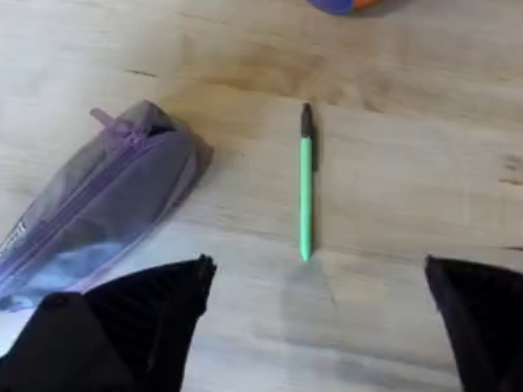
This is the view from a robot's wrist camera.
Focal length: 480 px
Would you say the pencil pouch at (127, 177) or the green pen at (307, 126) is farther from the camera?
the green pen
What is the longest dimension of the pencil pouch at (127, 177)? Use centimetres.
20.1 centimetres
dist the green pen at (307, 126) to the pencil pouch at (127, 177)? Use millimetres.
168 millimetres
